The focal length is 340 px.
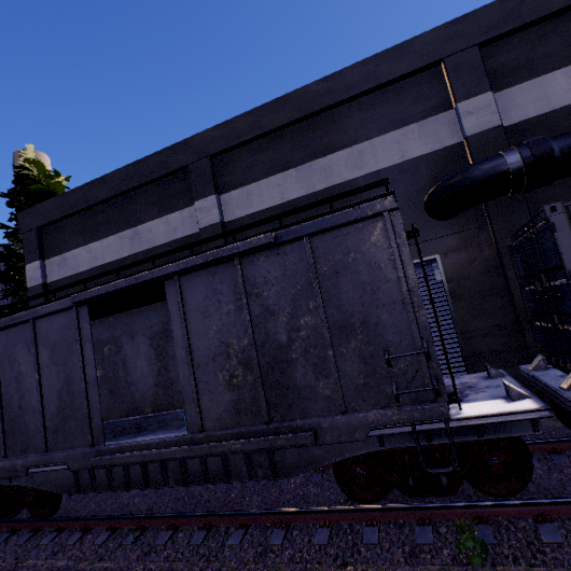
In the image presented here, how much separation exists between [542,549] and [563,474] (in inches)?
75.1

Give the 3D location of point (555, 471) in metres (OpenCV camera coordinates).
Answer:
(4.51, 3.10, 5.49)

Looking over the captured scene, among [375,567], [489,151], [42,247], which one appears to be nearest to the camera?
[375,567]

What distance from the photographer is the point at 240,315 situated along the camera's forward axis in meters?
6.15

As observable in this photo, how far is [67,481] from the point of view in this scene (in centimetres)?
768

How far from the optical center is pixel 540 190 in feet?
28.8

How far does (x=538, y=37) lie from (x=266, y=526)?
13.4 meters

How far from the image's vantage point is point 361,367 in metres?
5.28

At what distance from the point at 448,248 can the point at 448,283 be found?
1.02 meters

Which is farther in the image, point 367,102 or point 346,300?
point 367,102

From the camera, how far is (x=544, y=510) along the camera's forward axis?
446cm

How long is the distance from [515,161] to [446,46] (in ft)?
14.7

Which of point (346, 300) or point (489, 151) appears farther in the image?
point (489, 151)

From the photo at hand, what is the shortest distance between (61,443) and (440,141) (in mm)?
12116

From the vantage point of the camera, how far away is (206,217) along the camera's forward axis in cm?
1248

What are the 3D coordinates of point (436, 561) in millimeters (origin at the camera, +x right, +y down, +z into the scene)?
(1954, 3550, 4318)

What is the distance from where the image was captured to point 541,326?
6.13 metres

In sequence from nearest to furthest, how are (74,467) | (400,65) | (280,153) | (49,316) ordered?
(74,467), (49,316), (400,65), (280,153)

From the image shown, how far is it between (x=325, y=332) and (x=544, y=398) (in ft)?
22.4

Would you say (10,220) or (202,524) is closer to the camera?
(202,524)

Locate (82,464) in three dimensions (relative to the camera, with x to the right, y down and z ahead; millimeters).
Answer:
(-4107, 3650, 7289)

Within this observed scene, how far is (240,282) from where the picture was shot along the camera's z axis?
613cm

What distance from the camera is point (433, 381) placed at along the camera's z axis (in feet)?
15.6
